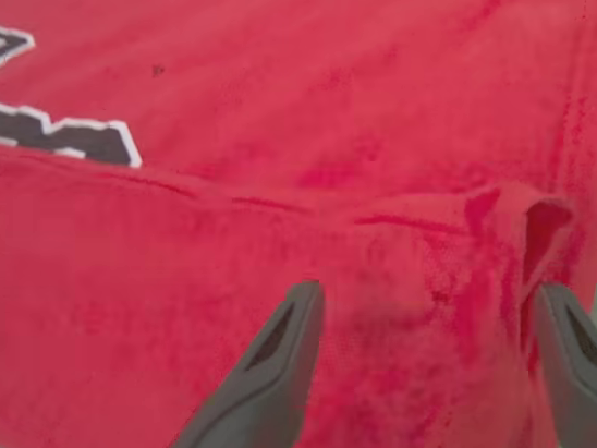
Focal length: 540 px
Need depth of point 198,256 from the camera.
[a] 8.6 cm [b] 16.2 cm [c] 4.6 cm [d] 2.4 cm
[b] 16.2 cm
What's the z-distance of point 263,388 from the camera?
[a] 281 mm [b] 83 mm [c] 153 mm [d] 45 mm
[b] 83 mm
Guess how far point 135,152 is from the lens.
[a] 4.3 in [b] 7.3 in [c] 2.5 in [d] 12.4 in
[b] 7.3 in
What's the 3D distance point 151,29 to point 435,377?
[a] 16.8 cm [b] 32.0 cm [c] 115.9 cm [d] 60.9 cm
[a] 16.8 cm
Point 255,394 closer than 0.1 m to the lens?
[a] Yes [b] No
[a] Yes
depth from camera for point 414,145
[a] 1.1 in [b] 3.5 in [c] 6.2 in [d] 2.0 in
[c] 6.2 in
